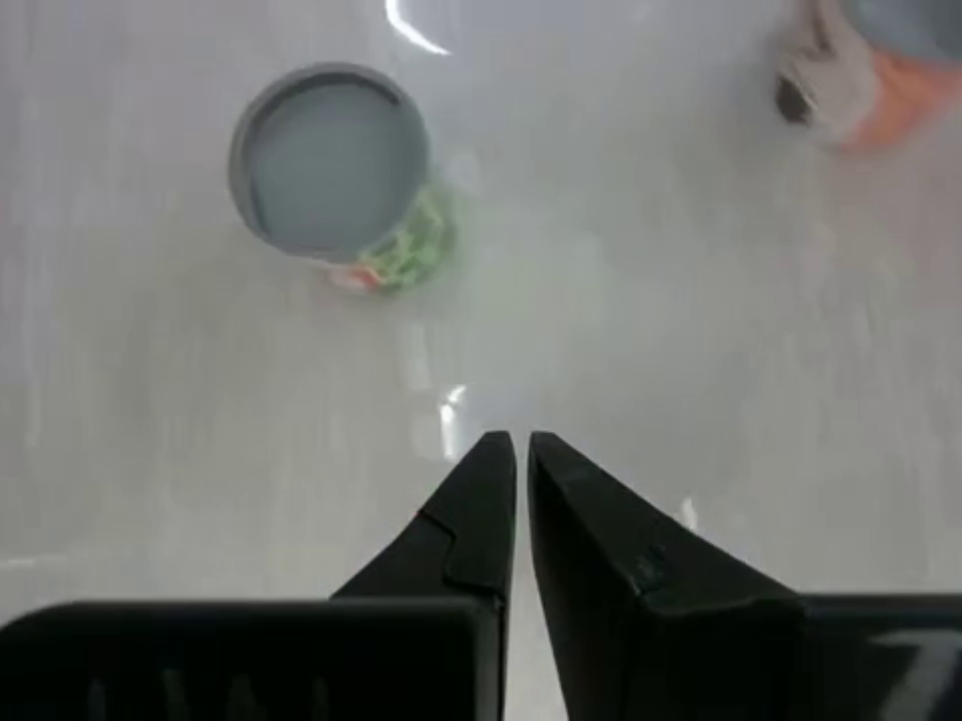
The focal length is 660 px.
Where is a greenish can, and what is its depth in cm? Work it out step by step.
Pixel: (333, 177)
Endpoints: (246, 220), (427, 150)
Span in pixels = sqrt((427 - 246)**2 + (220 - 150)**2) = 194 px
Real span ~ 6.0 cm
Distance = focal length * real span / span in pixels = 660 * 6.0 / 194 = 20.4 cm
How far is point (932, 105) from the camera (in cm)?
21.2
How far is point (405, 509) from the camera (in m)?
0.245
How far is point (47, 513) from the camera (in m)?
0.256
